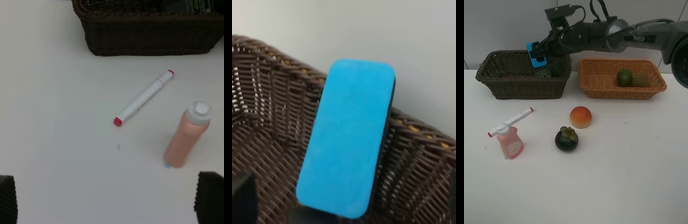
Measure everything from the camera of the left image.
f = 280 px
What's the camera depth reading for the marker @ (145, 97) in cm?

46.3 cm

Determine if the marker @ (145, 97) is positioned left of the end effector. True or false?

False

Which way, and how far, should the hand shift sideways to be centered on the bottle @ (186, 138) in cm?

Right by 10.6 cm

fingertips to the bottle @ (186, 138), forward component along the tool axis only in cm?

20.7 cm

